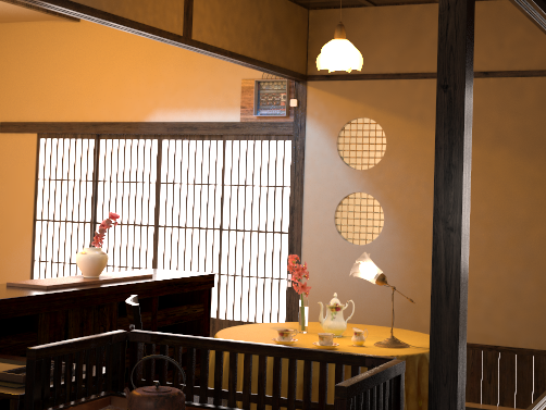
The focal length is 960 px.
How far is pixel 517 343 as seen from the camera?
23.4ft

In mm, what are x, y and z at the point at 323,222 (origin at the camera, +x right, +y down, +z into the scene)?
(410, 139, 7800)

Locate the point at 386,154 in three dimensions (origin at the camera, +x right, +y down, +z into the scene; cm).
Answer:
(90, -40, 757)

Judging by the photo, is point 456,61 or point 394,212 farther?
point 394,212

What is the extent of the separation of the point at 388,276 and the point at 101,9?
3330mm

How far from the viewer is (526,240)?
7.09 meters

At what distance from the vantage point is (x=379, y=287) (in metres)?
7.59

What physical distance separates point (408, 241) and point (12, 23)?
14.6 ft

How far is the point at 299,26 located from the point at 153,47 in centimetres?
151

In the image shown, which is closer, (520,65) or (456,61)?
(456,61)

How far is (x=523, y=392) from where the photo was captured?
23.3 ft

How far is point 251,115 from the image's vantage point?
8088 mm

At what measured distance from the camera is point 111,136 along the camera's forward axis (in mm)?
8771

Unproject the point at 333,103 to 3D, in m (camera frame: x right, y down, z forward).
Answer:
(0.49, -0.82, 7.77)

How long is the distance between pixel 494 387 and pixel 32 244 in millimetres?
4439

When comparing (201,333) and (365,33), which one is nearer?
(201,333)

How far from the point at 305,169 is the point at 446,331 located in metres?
4.57

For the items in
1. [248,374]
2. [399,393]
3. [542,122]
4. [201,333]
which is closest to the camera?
[399,393]

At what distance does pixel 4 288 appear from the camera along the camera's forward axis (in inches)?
198

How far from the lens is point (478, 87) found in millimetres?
7250

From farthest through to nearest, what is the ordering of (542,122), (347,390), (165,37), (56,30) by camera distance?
1. (56,30)
2. (542,122)
3. (165,37)
4. (347,390)

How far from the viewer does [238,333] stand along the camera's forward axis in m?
5.64

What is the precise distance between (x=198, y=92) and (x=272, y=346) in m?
4.97
